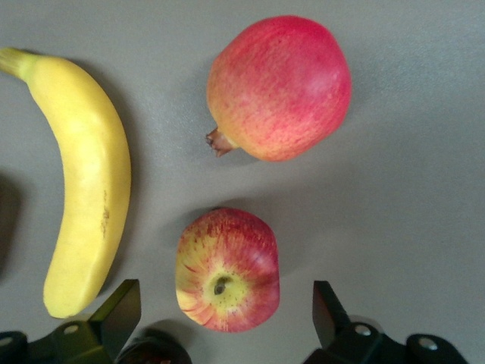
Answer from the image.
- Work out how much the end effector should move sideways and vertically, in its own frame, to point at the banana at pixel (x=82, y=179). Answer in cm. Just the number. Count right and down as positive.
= (-8.9, -6.4)
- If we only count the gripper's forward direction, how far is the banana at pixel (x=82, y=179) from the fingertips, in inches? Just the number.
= 0.8
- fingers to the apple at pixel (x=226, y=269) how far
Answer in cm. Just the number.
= 1.5
